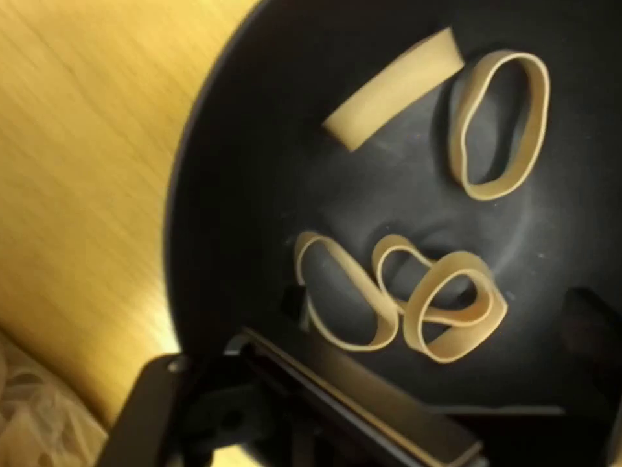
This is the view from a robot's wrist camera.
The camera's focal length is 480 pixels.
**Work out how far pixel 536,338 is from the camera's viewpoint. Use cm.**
18.9 centimetres

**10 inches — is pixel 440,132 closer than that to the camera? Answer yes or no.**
yes

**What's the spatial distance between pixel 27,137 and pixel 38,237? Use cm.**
3.5 centimetres

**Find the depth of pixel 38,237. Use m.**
0.177 metres

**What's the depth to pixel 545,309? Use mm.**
190 millimetres

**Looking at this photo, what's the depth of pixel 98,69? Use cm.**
16.3 centimetres

